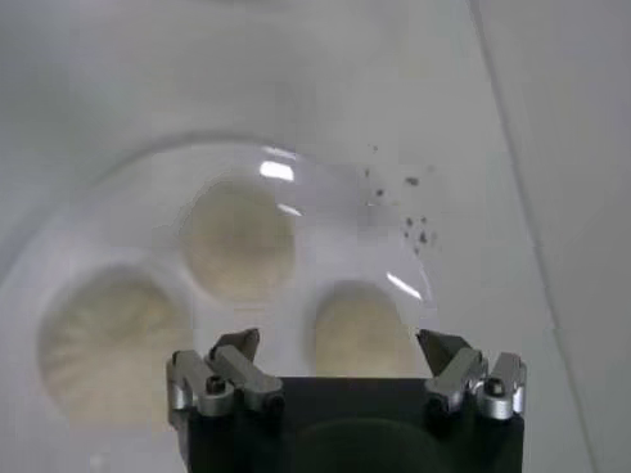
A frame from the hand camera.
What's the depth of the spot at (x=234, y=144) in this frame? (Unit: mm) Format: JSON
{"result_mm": 308}
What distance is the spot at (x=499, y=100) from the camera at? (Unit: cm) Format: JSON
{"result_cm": 44.9}
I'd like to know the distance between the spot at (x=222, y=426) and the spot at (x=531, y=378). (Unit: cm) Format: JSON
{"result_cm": 36.4}
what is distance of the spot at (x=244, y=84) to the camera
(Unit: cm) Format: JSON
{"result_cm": 34.3}
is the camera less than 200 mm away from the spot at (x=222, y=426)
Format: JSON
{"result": true}
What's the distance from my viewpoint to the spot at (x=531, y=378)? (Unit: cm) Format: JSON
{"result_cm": 40.2}
